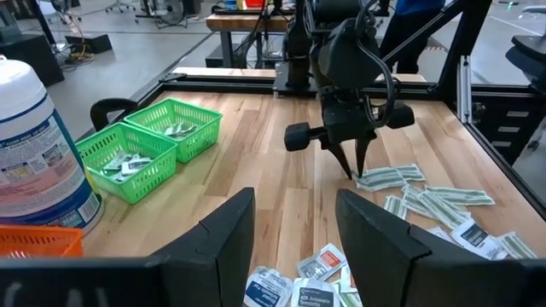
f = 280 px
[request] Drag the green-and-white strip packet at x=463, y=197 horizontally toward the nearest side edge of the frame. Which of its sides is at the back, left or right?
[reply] left
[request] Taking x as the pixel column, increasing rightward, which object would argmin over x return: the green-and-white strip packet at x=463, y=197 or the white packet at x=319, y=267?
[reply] the white packet
